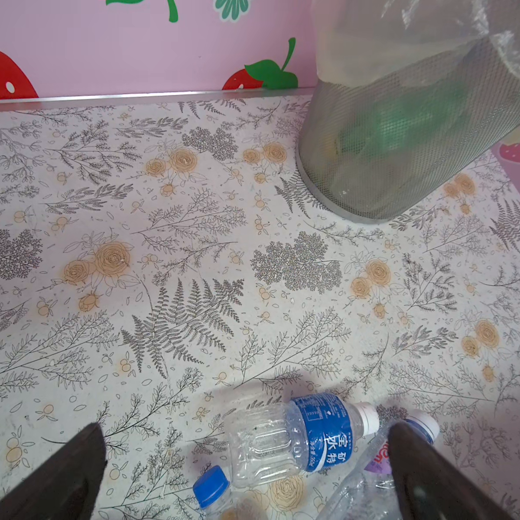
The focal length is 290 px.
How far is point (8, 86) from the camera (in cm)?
40.5
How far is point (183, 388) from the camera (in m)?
0.319
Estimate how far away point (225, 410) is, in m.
0.319
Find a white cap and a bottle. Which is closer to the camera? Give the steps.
White cap: at (369, 416), depth ≈ 30.0 cm
Bottle: at (297, 436), depth ≈ 26.7 cm
Compare the depths: 26.7 < 30.0
Answer: bottle
